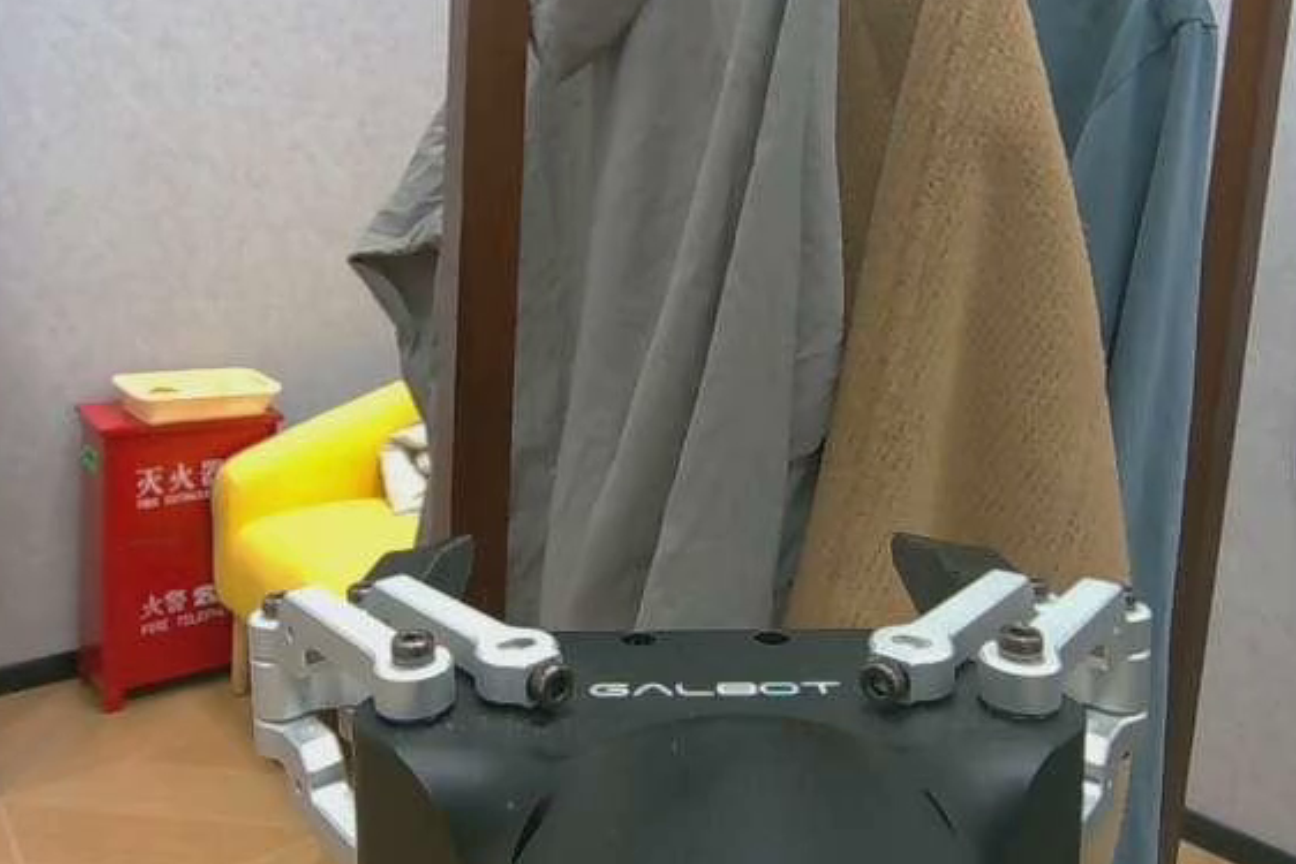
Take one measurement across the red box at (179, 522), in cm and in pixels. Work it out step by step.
Physical size ~ 48.6 cm
Edges: (179, 425), (179, 676)
Size in pixels = 676 - 425 = 251 px
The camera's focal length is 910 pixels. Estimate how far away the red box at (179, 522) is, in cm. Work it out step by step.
Depth = focal length * physical size / size in pixels = 910 * 48.6 / 251 = 176.2 cm
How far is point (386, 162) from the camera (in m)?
2.270
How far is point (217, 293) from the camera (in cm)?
202.7
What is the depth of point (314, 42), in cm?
212.2
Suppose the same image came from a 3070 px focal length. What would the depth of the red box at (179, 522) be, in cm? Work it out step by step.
Depth = focal length * physical size / size in pixels = 3070 * 48.6 / 251 = 594.4 cm
